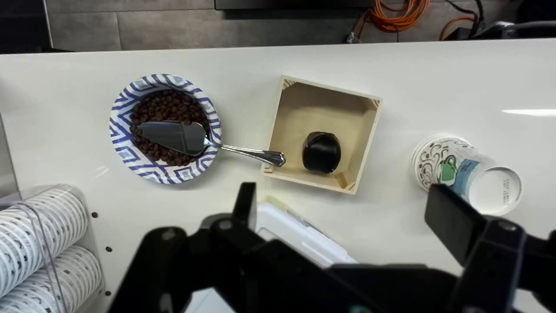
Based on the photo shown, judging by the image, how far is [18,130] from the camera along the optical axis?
472 mm

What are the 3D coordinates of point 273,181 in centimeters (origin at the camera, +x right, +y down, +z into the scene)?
(-0.8, 3.7, 49.1)

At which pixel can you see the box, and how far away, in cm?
(367, 145), 41.4 cm

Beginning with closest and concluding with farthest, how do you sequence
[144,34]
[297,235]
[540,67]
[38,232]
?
1. [297,235]
2. [38,232]
3. [540,67]
4. [144,34]

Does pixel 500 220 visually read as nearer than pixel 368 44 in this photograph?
Yes

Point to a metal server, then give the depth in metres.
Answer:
(173,135), 0.449 metres

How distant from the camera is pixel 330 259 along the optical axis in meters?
0.381

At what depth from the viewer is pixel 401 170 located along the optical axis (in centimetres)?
48.6

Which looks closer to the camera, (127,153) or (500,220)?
(500,220)

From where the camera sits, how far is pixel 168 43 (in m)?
1.256

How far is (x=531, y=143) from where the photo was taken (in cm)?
47.4

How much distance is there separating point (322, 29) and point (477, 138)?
919 millimetres

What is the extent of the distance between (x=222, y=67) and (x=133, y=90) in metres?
0.123

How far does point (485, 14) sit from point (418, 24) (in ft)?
0.912

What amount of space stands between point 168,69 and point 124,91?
0.067 metres

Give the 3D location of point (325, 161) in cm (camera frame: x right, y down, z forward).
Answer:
(6.2, 0.5, 43.2)

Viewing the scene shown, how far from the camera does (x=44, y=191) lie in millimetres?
476

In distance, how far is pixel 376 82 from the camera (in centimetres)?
45.4

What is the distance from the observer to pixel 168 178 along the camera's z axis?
1.479ft
